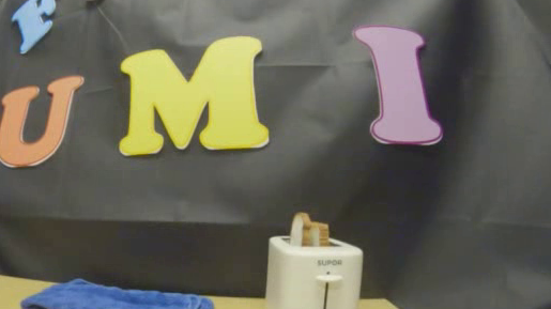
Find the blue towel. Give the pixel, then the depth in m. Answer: (121, 306), 0.496 metres
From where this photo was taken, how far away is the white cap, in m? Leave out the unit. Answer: White cap not found
